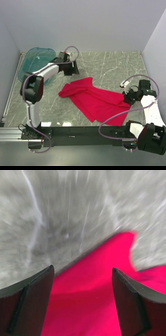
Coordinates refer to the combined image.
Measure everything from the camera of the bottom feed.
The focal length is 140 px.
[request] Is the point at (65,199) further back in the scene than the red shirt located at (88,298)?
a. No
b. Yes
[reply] a. No
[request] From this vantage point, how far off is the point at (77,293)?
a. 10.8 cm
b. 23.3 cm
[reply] b. 23.3 cm
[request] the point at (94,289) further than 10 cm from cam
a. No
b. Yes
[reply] b. Yes
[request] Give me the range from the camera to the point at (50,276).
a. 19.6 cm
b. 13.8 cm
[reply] b. 13.8 cm
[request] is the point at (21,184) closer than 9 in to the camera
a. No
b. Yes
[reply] b. Yes
